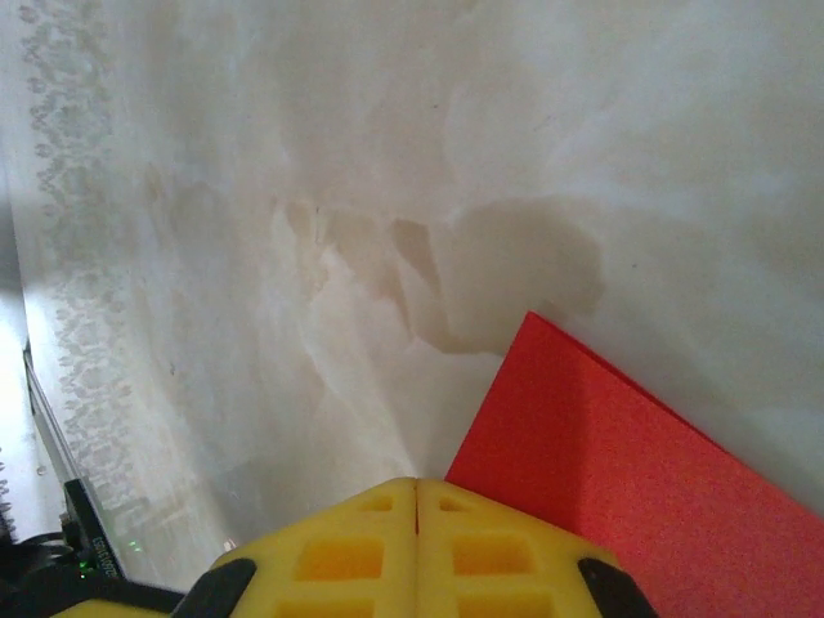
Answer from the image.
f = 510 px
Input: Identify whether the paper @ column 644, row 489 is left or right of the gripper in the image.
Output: Right
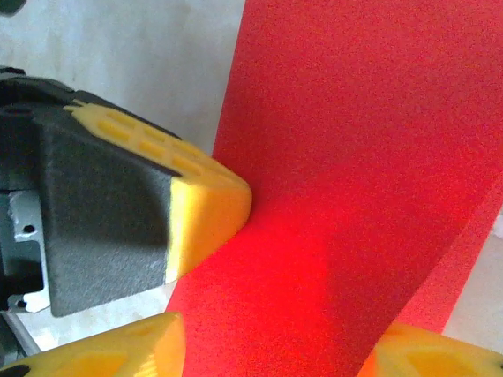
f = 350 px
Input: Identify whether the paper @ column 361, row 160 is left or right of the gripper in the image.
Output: Right
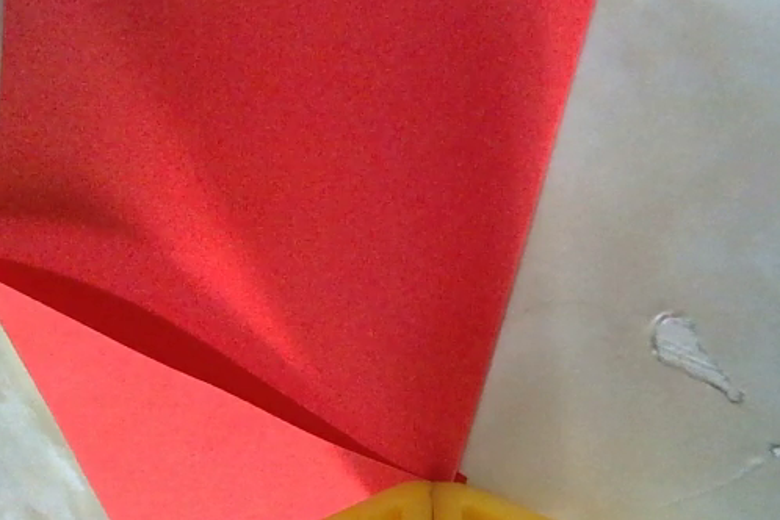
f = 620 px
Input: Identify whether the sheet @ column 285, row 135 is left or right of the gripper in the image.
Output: Left
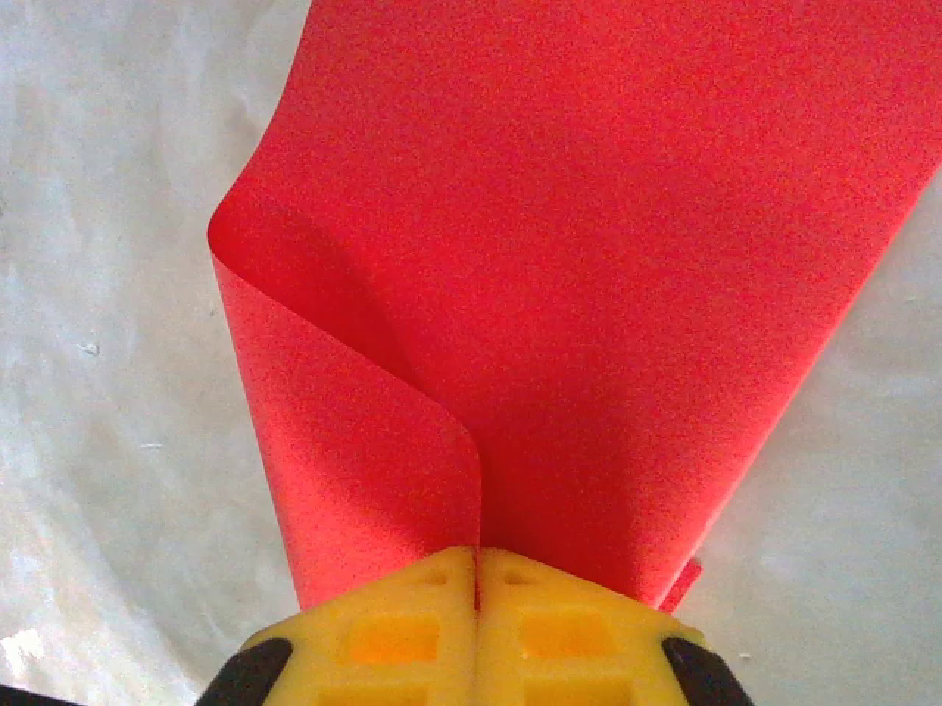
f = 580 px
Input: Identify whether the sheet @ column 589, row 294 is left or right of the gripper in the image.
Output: Right
